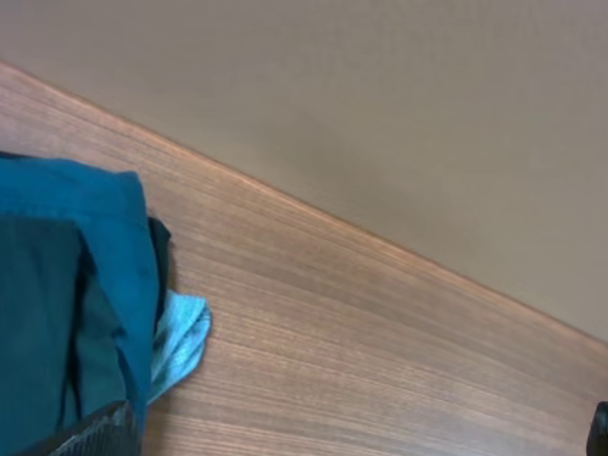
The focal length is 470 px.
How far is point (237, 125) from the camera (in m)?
0.429
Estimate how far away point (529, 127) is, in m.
0.373
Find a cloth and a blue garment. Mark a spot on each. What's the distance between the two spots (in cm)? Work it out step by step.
Cloth: pixel (13, 324), depth: about 24.1 cm
Blue garment: pixel (183, 328), depth: about 36.0 cm
Offset in the image plane: about 4.7 cm
Depth offset = 36.0 - 24.1 = 11.9 cm
Straight-line distance = sqrt(offset in the image plane^2 + depth offset^2) = sqrt(4.7^2 + 11.9^2) = 12.8 cm
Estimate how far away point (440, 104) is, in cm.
36.9
